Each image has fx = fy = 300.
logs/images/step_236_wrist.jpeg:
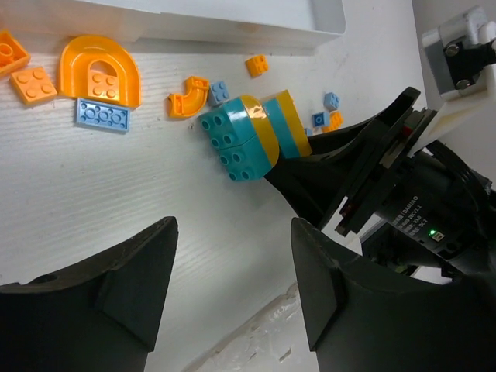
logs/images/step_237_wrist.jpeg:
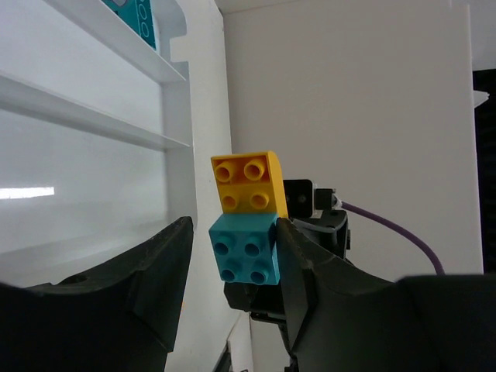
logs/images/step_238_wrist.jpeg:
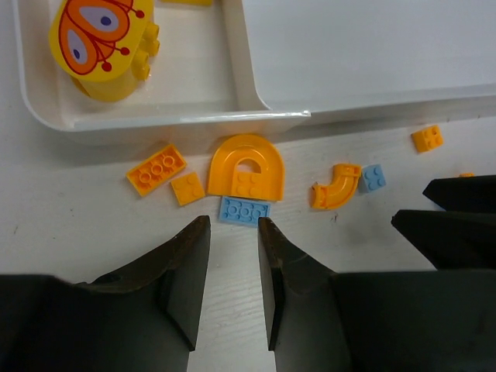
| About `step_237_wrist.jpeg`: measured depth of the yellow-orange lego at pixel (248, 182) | 15.8 cm. |
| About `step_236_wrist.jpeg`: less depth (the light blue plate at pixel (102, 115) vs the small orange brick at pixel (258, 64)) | The light blue plate. |
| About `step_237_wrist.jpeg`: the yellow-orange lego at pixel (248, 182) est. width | 3.5 cm. |
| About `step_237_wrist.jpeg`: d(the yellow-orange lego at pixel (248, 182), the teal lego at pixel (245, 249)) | 3.5 cm. |
